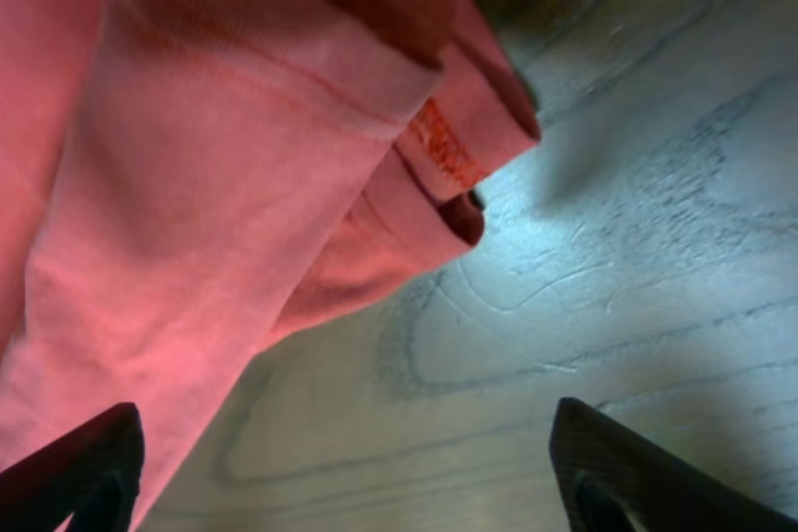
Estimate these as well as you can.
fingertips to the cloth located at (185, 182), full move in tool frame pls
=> 3.6 cm to the left; 4.3 cm up; 3.4 cm forward
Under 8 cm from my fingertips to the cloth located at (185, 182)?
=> yes
